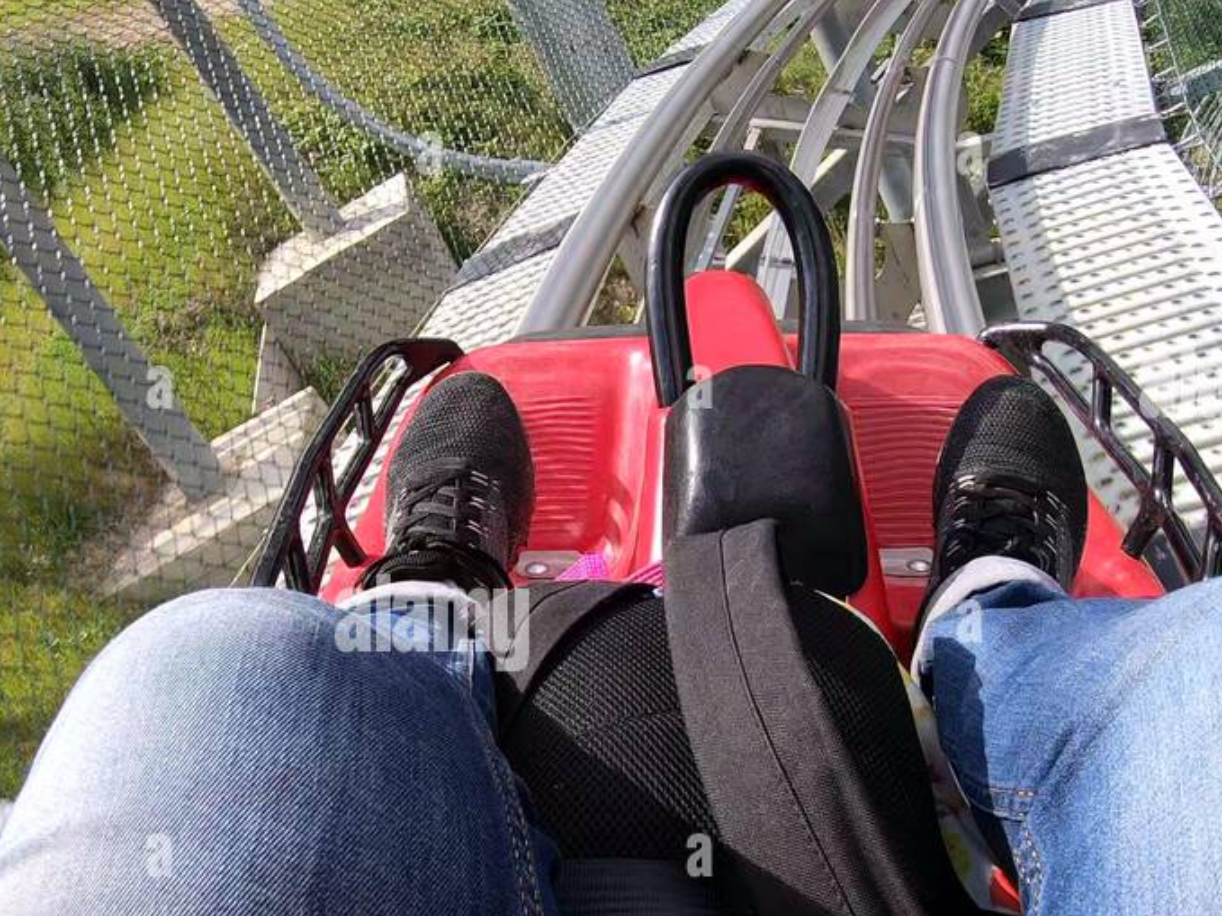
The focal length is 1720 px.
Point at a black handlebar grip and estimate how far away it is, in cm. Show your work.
Position in the image: (799, 249)
Edges: (672, 405), (760, 155)
Size in the image = sqrt((760 - 672)**2 + (405 - 155)**2) = 265 px
Actual size ~ 20.3 cm
Distance = focal length * actual size / size in the image = 1720 * 20.3 / 265 = 131.8 cm
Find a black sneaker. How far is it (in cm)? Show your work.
Position in the image: (1010, 484)
Edges: (1008, 375), (1010, 556)
Size in the image = sqrt((1010 - 1008)**2 + (556 - 375)**2) = 181 px
Actual size ~ 14.0 cm
Distance = focal length * actual size / size in the image = 1720 * 14.0 / 181 = 133.0 cm
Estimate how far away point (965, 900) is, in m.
0.94
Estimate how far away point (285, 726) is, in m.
0.81
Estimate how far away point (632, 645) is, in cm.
104.9
